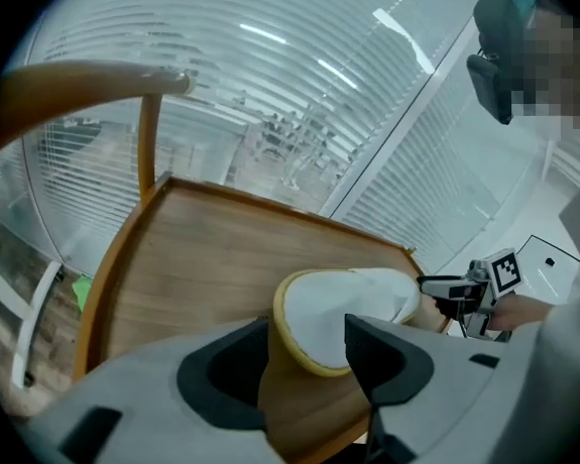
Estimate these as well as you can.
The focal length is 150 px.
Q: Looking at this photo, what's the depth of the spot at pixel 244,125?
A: ~10.0 inches
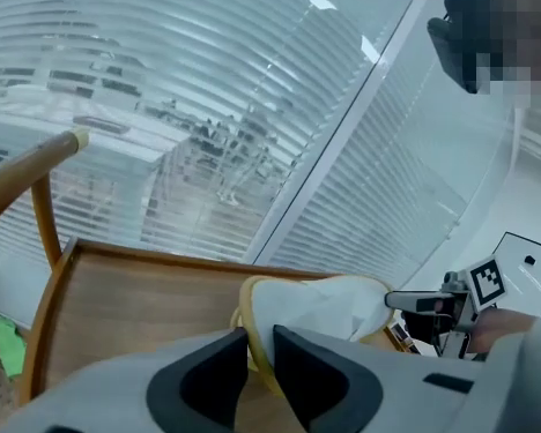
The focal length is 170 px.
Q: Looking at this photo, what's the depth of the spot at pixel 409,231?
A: ~25.6 inches
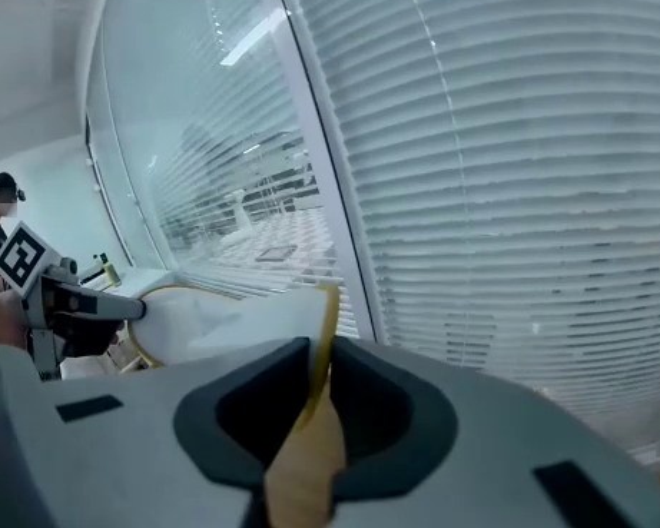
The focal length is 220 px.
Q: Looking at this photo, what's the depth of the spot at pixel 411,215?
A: ~11.2 inches
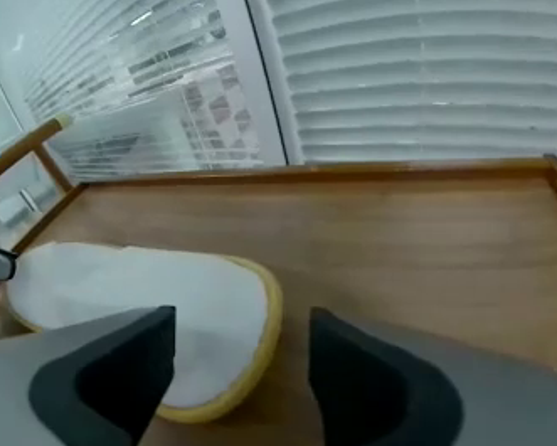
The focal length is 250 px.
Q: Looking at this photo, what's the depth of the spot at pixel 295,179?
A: ~9.1 inches
